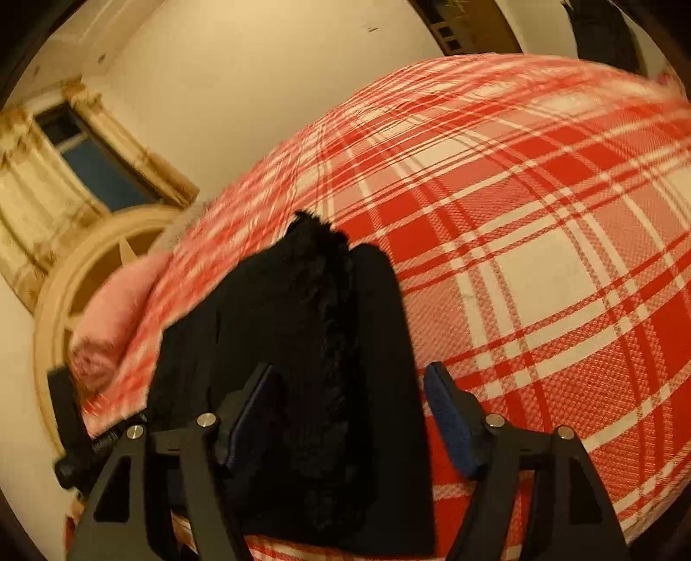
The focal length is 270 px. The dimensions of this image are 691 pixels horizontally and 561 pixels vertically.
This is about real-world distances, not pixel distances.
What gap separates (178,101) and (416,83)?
1.903 m

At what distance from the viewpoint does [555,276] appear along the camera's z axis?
0.097 m

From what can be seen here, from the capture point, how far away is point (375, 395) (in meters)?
0.109

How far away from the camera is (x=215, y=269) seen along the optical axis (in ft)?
1.359

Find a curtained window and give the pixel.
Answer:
[77, 160]

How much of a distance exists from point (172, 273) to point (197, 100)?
1.636 m

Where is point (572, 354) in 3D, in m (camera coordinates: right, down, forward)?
(0.090, 0.023, 0.077)

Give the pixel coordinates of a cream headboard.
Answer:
(86, 267)

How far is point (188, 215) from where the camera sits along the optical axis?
122.9 centimetres

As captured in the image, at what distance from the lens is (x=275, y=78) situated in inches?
56.38

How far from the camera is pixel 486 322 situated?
0.109 meters

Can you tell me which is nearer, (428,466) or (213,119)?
(428,466)

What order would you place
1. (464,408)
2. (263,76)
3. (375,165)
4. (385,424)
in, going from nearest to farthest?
1. (464,408)
2. (385,424)
3. (375,165)
4. (263,76)

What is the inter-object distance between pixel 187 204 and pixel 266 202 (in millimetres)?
1631

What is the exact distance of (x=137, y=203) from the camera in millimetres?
1352

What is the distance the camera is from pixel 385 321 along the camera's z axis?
131 mm

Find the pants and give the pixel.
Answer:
[319,345]

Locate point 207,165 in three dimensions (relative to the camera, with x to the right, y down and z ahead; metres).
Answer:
(-1.068, -0.995, 1.633)

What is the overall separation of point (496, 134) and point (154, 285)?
1097 mm

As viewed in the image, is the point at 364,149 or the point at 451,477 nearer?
the point at 451,477
